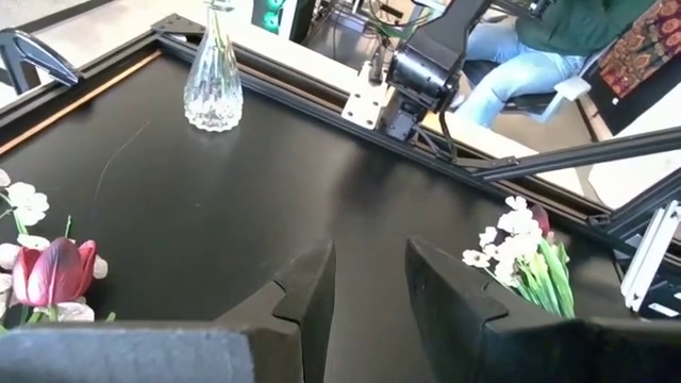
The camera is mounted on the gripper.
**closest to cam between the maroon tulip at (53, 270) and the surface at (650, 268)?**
The nearer one is the maroon tulip at (53, 270).

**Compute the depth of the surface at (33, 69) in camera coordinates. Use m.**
Roughly 0.382 m from the viewpoint.

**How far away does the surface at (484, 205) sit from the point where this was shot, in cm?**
Looks like 48.6 cm.

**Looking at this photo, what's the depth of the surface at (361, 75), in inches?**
Depth: 22.9 in.

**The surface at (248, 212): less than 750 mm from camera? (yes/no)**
Yes.

